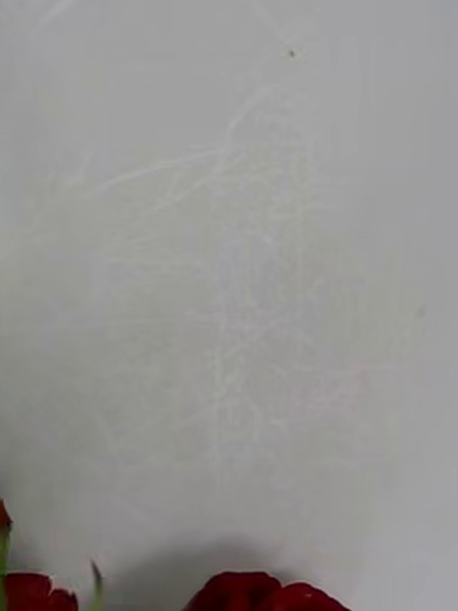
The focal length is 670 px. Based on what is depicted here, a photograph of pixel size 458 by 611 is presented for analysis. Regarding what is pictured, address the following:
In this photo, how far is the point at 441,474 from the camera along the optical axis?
273 millimetres

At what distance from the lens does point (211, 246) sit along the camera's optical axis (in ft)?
0.659

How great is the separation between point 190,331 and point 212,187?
43mm

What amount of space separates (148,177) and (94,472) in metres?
0.089

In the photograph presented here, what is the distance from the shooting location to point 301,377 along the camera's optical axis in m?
0.228

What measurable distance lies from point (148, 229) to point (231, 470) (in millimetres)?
87

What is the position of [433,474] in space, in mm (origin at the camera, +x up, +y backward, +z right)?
(-69, -271, 83)

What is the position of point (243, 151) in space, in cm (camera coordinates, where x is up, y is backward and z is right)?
(4.4, -19.9, 0.4)

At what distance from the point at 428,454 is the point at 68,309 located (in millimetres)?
160

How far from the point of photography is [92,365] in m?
0.191

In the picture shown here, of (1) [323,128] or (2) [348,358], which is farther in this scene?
(2) [348,358]

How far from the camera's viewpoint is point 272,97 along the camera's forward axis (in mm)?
200

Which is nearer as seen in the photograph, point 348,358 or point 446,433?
point 348,358

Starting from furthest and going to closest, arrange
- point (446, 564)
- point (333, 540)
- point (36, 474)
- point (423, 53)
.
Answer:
1. point (446, 564)
2. point (333, 540)
3. point (423, 53)
4. point (36, 474)

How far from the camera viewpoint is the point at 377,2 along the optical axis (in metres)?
0.209

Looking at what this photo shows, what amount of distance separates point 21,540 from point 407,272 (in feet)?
0.514

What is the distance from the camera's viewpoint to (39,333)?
0.182m

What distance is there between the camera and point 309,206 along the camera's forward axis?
0.702 feet

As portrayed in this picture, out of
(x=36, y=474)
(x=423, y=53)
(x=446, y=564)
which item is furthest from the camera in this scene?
(x=446, y=564)

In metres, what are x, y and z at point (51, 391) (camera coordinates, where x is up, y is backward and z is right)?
(-0.025, -0.187, -0.051)

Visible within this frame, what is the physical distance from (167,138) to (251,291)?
0.054 metres

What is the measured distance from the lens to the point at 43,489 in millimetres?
192

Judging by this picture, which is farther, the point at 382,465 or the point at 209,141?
the point at 382,465
